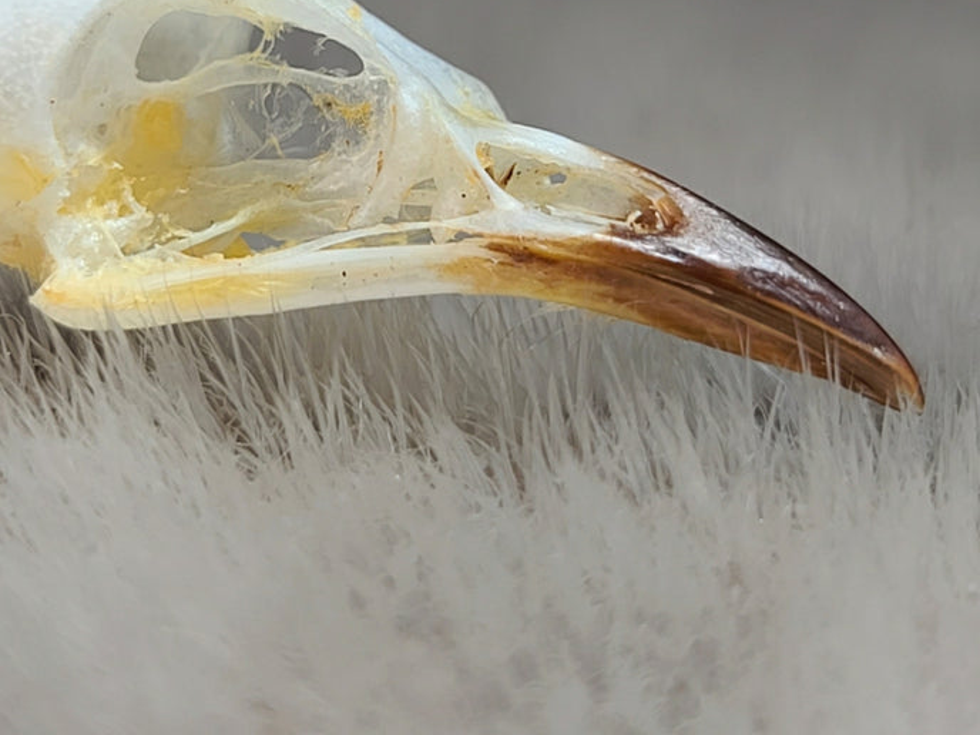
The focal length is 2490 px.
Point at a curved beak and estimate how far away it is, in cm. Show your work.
Pixel: (700, 284)
Edge pixels: (486, 237), (909, 365)
Size in pixels = √((909 − 486)² + (365 − 237)²) = 442 px
Physical size ≈ 1.8 cm
Distance = focal length × physical size ÷ size in pixels = 2490 × 1.8 ÷ 442 = 10.1 cm
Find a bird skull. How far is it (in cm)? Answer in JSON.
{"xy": [295, 158], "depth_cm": 10.9}
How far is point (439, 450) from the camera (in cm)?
9.7
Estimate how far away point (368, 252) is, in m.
0.101
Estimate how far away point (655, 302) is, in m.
0.101
